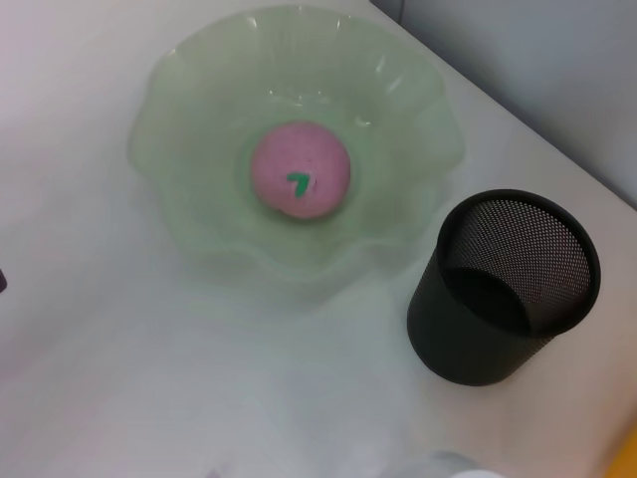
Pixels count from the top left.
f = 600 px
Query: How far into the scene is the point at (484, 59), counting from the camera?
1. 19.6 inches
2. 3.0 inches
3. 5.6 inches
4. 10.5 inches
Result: 1
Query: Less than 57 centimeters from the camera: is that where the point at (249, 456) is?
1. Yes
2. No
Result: 1
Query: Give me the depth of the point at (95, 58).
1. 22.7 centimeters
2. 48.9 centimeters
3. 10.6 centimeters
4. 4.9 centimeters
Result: 2
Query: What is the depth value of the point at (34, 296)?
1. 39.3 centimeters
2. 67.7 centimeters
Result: 1
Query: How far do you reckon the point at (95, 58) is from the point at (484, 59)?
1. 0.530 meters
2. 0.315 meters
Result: 2
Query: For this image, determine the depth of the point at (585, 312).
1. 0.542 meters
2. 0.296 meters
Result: 2
